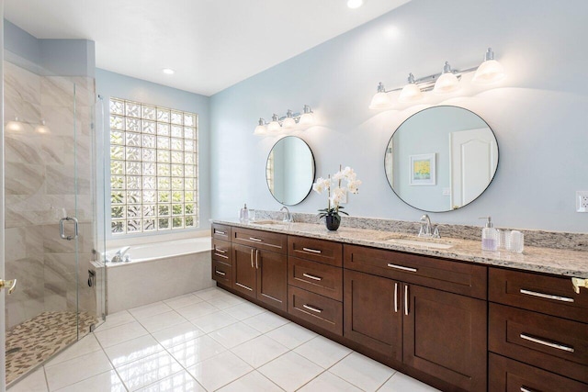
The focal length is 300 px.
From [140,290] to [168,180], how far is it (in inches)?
67.7

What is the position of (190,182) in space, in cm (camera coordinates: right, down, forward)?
(-160, -21, 456)

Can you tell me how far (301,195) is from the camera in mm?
3293

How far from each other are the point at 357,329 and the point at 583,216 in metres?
1.54

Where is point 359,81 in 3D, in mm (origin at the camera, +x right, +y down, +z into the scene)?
(610, -1066, 2740)

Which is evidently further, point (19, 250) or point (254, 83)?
point (254, 83)

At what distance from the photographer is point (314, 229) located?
105 inches

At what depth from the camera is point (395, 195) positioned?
2.52 metres

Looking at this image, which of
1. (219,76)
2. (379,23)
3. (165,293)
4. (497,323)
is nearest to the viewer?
(497,323)

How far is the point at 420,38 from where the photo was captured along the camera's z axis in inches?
92.5

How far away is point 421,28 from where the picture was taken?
234cm

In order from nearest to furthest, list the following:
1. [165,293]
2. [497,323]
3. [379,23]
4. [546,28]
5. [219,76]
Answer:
1. [497,323]
2. [546,28]
3. [379,23]
4. [165,293]
5. [219,76]

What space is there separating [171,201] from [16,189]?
186 centimetres

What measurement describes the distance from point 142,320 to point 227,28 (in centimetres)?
285

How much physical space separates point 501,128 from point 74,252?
365 cm

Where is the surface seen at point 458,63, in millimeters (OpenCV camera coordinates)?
(1206, -968, 2160)

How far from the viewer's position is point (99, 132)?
124 inches

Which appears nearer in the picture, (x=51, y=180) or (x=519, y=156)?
(x=519, y=156)

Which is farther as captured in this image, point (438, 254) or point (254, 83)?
point (254, 83)

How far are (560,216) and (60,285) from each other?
4.01 meters

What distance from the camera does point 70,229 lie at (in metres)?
2.72

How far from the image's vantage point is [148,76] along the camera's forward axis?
389 cm

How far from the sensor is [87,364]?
2076 millimetres
